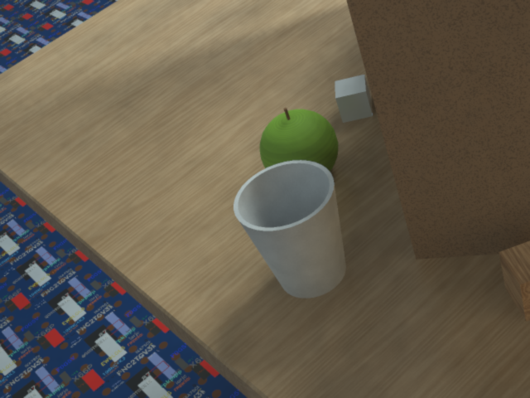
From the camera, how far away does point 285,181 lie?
0.593 meters

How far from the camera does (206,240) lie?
2.199ft

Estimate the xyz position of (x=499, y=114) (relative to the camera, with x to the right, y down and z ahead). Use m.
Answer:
(0.135, -0.049, 0.494)

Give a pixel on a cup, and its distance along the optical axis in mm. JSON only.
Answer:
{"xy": [301, 243], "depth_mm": 548}

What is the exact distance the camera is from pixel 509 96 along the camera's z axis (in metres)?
0.485

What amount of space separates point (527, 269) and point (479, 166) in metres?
0.068

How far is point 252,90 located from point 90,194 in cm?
18.2

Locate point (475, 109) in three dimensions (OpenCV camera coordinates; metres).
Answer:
(0.122, -0.052, 0.495)

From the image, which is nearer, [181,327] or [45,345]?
[181,327]

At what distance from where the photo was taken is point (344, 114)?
28.66 inches

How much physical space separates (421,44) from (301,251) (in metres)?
0.157

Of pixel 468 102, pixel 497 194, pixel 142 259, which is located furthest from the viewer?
pixel 142 259

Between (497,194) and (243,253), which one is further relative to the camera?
(243,253)

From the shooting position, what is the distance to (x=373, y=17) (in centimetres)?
46.9

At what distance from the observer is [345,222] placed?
63.8cm

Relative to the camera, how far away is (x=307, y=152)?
2.121 ft

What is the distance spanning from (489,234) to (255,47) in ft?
1.307

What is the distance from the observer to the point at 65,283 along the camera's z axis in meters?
2.076
